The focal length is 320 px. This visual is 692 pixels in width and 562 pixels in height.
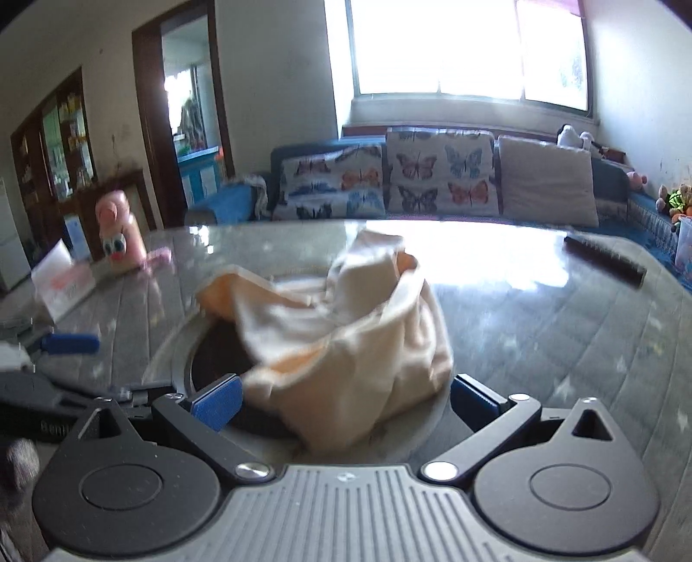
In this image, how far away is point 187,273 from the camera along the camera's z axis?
0.481m

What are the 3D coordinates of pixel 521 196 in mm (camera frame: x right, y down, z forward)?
(968, -570, 1521)

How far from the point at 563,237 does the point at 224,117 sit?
7.367 ft

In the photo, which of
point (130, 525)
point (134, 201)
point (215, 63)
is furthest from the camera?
point (134, 201)

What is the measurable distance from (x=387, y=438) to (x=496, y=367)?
12.0 centimetres

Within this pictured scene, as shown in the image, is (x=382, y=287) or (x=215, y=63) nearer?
(x=382, y=287)

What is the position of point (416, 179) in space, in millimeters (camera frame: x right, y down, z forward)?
(382, -657, 1639)

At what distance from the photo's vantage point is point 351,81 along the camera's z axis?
2196mm

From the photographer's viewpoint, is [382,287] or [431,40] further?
[431,40]

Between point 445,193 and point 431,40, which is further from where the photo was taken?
point 431,40

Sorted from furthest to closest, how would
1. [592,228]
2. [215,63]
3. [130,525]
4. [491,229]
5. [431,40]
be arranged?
[431,40] > [215,63] > [592,228] > [491,229] > [130,525]

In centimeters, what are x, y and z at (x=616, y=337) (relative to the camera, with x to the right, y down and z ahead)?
(30.1, 4.2, 26.2)

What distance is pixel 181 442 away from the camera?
6.6 cm

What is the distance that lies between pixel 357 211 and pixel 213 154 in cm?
268.2

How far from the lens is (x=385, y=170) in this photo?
171.5cm

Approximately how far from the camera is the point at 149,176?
7.419 ft

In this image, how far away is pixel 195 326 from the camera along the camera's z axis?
0.354 m

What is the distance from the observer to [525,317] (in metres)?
0.314

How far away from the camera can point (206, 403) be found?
3.77 inches

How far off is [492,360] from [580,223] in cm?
169.1

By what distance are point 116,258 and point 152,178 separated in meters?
2.389

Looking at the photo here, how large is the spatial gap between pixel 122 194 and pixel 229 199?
109.8 cm

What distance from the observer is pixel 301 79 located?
5.561 ft
